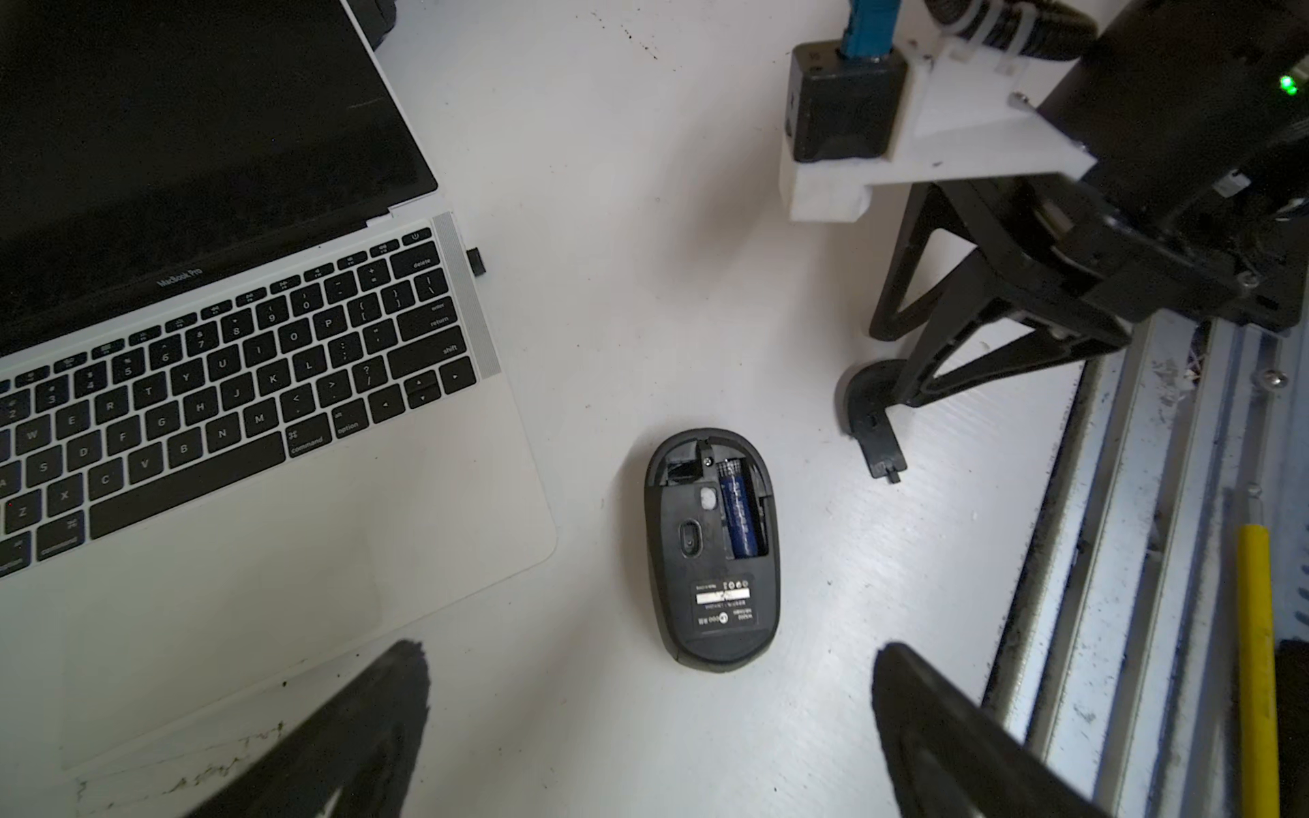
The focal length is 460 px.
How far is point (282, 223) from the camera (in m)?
0.26
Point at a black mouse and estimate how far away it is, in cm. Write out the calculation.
Position in the image: (711, 552)
Edges: (648, 556), (778, 544)
Span in pixels = sqrt((778 - 648)^2 + (556 - 544)^2) = 131 px
Physical span: about 5.6 cm
Depth = focal length * physical span / span in pixels = 460 * 5.6 / 131 = 19.7 cm
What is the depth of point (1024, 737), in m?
0.20
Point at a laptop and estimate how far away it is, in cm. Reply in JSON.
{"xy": [213, 354], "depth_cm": 24.9}
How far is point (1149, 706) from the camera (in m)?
0.20
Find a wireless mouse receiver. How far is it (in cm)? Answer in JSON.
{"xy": [477, 262], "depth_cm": 26.4}
